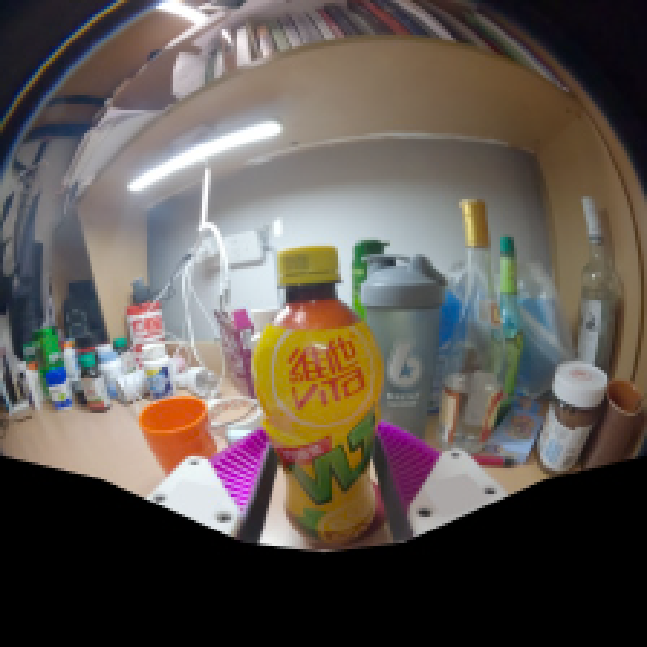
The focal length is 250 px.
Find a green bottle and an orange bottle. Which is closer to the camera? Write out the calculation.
Green bottle: at (365, 246), depth ≈ 32.9 cm
Orange bottle: at (319, 368), depth ≈ 9.0 cm
Comparison: 9.0 < 32.9
Closer to the camera: orange bottle
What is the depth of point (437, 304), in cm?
22.3
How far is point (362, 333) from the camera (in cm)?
10.0
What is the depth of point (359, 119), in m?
0.296
